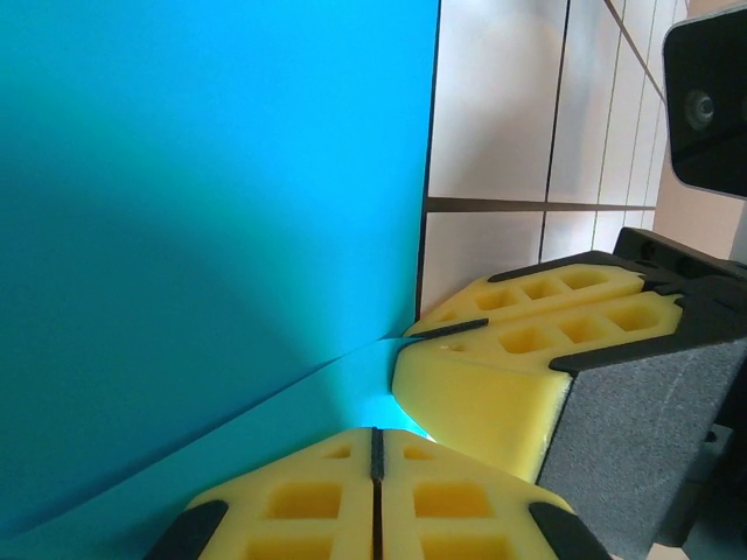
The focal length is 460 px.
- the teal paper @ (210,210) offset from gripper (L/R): 1.0 inches left
